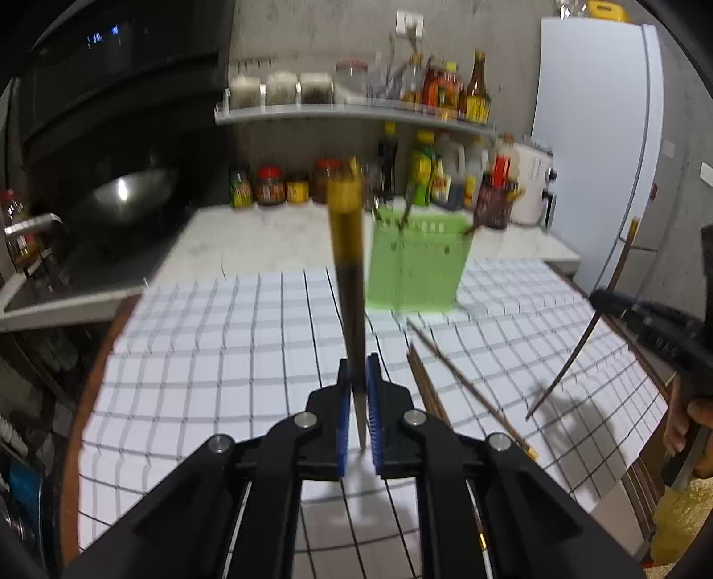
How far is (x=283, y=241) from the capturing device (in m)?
0.571

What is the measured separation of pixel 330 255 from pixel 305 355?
25.7 cm

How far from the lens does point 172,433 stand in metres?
0.217

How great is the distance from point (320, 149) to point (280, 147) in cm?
12.0

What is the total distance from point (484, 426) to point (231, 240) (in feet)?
1.960

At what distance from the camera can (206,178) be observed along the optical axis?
2.214 ft

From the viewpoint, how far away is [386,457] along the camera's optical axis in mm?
67

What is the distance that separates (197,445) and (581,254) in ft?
3.535

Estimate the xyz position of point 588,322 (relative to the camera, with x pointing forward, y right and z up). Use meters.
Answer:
(0.410, 0.474, -0.044)

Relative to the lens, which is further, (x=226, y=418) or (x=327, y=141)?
(x=327, y=141)

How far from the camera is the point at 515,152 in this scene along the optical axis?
604mm

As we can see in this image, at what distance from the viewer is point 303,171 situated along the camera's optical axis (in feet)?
2.449

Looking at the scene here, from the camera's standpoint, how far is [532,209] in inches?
29.48

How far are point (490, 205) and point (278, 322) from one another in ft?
2.172

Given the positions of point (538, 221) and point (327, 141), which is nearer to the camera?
point (327, 141)

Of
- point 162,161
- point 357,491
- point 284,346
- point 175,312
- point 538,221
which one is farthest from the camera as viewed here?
point 538,221

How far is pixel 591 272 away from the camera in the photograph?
655 millimetres

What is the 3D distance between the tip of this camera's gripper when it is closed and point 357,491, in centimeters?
15.4

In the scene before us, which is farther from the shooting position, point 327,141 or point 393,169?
point 393,169

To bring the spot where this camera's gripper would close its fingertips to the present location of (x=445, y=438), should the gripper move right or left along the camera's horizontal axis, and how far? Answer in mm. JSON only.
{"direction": "right", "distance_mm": 26}

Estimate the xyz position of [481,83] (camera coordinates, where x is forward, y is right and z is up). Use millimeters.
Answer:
(564, 376, 649)

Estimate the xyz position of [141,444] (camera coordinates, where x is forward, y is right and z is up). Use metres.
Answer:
(0.195, -0.230, -0.154)

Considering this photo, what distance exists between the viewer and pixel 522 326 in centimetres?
39.3

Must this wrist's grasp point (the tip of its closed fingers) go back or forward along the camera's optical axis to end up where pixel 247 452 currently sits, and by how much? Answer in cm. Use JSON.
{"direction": "back", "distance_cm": 6.3}

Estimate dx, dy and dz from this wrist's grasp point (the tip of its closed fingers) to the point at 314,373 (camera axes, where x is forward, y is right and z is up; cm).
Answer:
(17.6, -4.8, -4.9)

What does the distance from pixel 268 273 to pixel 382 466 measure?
0.445 m

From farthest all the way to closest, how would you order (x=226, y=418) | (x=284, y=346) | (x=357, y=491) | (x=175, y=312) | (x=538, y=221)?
(x=538, y=221), (x=175, y=312), (x=284, y=346), (x=226, y=418), (x=357, y=491)
